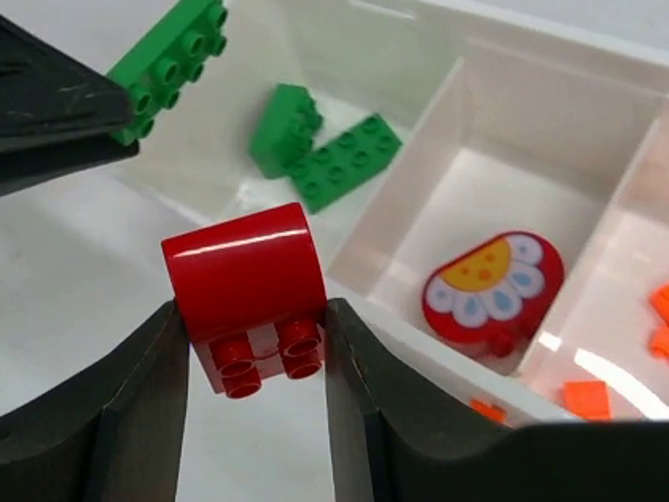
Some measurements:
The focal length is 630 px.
If I stand where the camera is, which way do I move my hand to go from the green lego at [169, 56] to the green brick at [360, 152], left or right? right
Suppose a light puff of air blows the green brick at [360, 152] slightly toward the camera's left. Do the green brick at [360, 152] and the green lego at [169, 56] end up further apart or closer together? closer together
If a scanner read this picture from top to bottom, which of the green brick at [360, 152] or the green lego at [169, 56] would get scanned last? the green brick
